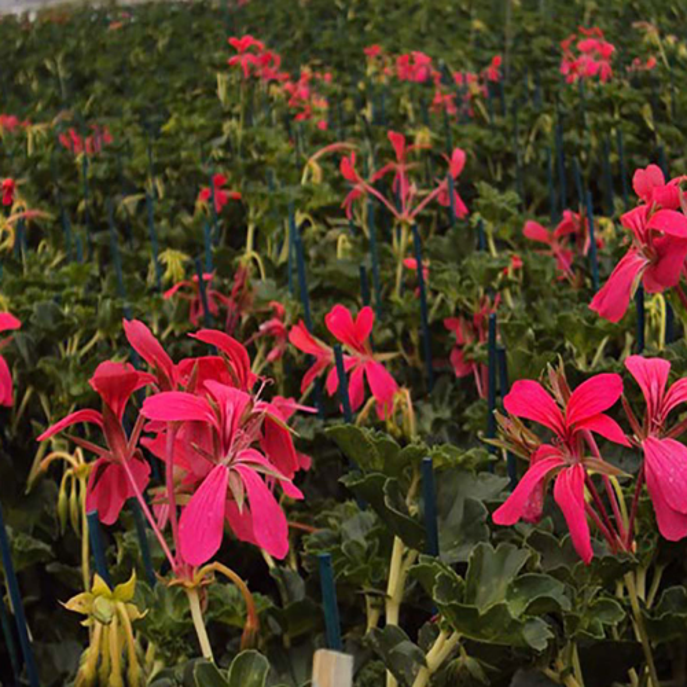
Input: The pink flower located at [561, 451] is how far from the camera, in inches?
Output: 19.3
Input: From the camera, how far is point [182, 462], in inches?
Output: 19.8
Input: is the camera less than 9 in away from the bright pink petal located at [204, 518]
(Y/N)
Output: N
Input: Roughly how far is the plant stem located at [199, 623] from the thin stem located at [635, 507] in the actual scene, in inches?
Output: 5.1
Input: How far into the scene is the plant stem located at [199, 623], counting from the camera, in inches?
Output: 19.8
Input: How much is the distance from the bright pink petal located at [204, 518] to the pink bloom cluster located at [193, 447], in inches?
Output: 1.1
